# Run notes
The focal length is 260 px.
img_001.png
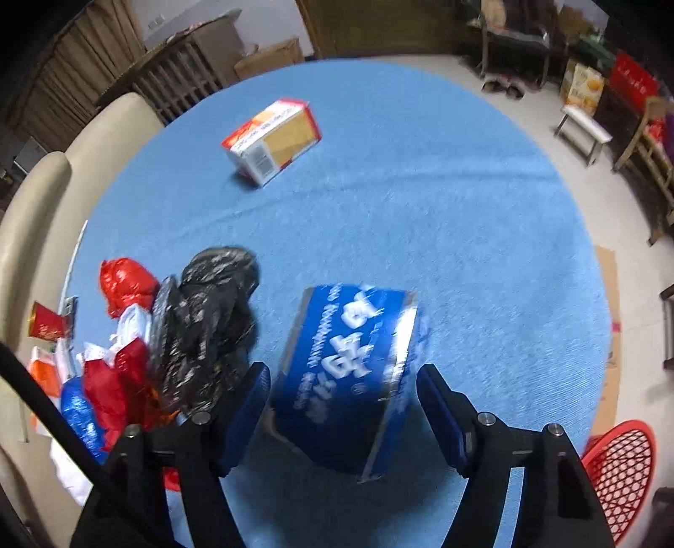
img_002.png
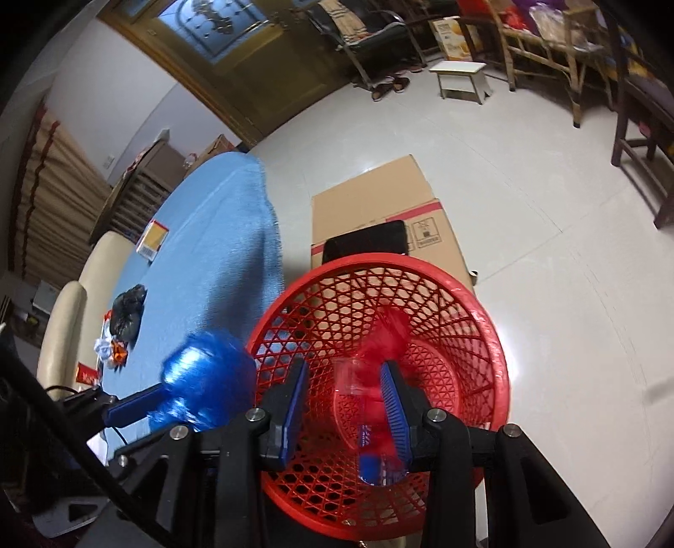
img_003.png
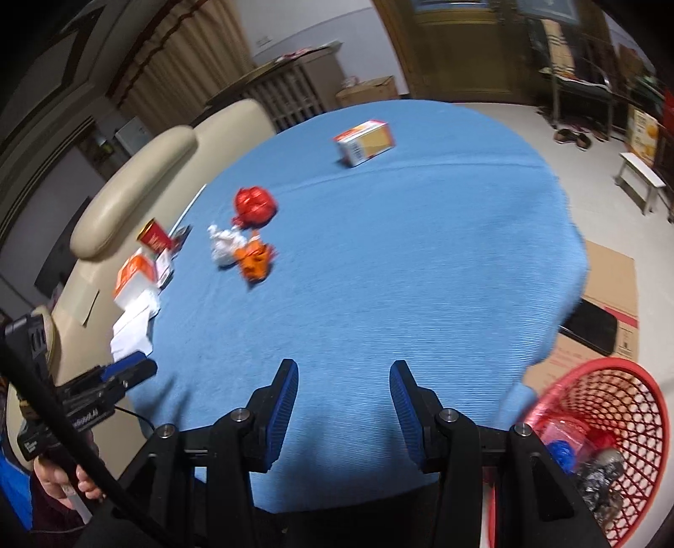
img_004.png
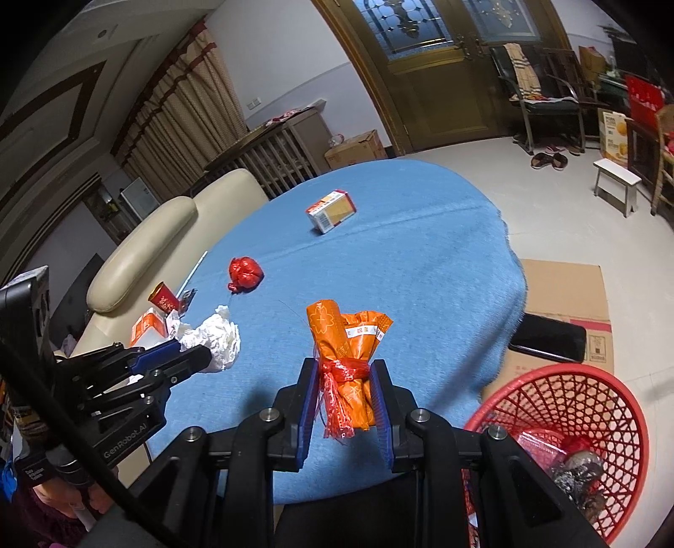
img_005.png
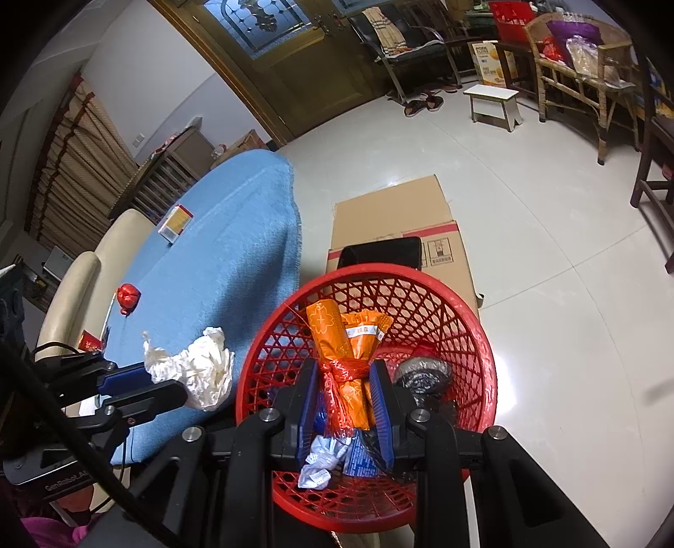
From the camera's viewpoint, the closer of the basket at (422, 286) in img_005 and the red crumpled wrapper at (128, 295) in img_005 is the basket.
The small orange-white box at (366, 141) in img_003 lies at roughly 35.0 centimetres from the camera.
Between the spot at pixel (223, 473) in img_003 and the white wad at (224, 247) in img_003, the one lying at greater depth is the white wad at (224, 247) in img_003.
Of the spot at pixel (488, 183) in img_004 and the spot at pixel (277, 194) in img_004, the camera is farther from the spot at pixel (277, 194) in img_004.
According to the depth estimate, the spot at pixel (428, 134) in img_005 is 131.0 centimetres from the camera.
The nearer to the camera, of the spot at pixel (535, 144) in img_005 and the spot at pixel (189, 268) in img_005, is the spot at pixel (189, 268) in img_005.
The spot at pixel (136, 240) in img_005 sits 89.6 centimetres from the camera.
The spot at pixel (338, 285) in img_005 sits 27.9 centimetres from the camera.
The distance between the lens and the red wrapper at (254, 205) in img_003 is 35.8 centimetres.
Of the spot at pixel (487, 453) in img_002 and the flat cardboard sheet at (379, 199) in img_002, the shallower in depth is the spot at pixel (487, 453) in img_002.
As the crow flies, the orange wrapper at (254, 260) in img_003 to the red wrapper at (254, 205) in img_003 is 11.6 centimetres.
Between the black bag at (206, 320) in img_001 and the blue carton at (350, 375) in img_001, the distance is 7.9 centimetres.
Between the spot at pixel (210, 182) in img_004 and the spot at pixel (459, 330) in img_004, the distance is 296.4 centimetres.
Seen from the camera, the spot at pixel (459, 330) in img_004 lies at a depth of 22.8 centimetres.
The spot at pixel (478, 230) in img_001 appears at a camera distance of 15.8 centimetres.
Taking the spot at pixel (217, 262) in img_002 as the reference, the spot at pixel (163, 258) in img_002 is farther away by 14.5 centimetres.
